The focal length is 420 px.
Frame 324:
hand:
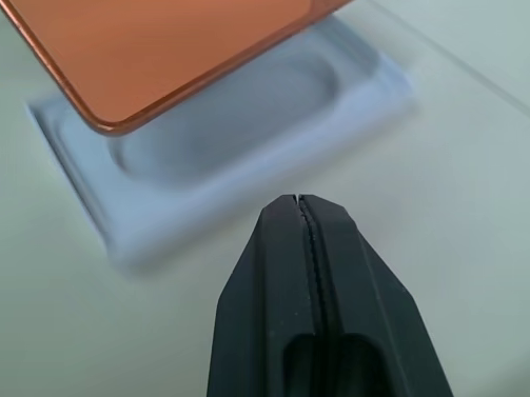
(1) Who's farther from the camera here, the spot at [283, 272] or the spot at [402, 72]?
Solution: spot at [402, 72]
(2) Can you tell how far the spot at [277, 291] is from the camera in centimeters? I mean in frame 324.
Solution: 6.5
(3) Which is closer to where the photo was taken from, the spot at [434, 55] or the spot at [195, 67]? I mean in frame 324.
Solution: spot at [195, 67]
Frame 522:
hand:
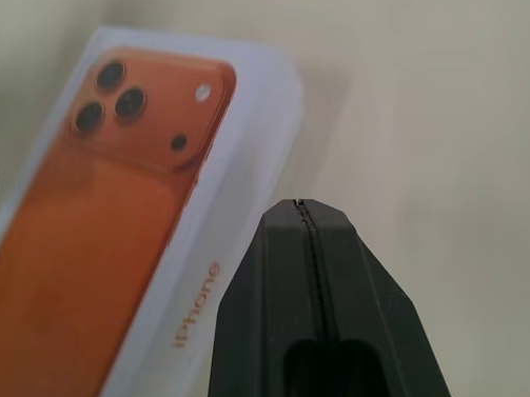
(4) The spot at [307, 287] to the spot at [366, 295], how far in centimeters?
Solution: 0.9
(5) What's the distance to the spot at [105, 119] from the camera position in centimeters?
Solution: 14.3
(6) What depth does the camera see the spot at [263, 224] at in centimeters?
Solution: 7.9
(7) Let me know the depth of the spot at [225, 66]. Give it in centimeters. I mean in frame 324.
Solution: 18.1
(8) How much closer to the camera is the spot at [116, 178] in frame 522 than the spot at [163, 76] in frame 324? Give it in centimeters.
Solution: 4.2
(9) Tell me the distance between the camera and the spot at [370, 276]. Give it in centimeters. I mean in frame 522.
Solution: 6.7
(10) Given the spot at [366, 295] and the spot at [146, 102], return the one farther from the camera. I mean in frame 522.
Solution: spot at [146, 102]
